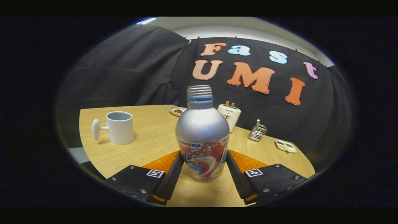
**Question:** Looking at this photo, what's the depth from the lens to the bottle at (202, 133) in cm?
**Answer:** 9

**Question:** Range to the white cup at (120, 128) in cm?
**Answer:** 21

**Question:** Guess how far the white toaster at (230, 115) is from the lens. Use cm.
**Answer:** 53

